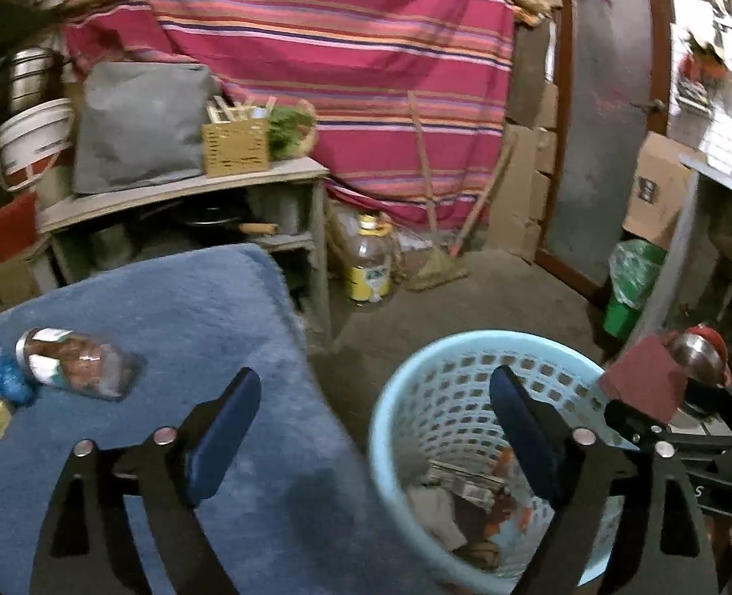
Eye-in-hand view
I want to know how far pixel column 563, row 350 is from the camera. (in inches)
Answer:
11.1 inches
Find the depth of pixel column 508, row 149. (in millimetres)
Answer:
1360 millimetres
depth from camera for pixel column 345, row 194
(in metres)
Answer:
1.205 metres
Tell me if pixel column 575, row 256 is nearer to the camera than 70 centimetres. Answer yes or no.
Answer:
No
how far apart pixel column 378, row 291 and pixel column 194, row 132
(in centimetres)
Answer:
79.4 centimetres
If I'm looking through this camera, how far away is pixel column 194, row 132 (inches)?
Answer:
24.4 inches
